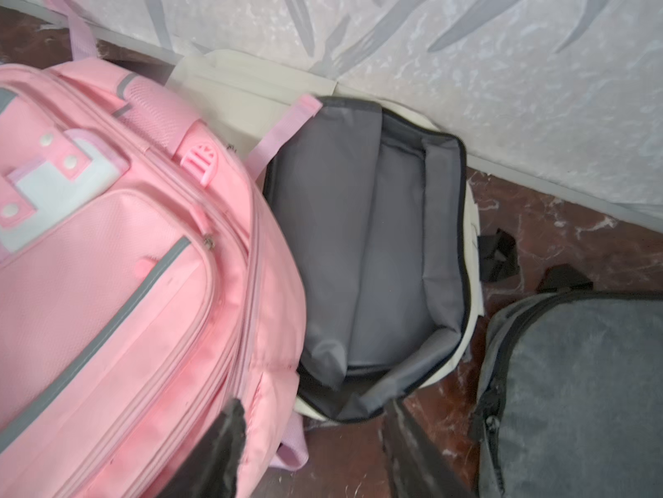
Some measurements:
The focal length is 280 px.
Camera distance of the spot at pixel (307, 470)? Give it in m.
0.268 m
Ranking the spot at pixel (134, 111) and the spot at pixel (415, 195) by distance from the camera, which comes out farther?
The spot at pixel (415, 195)
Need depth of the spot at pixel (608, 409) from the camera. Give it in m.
0.285 m
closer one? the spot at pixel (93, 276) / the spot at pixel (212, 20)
The spot at pixel (93, 276)
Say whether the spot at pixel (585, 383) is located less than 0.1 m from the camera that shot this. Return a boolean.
False
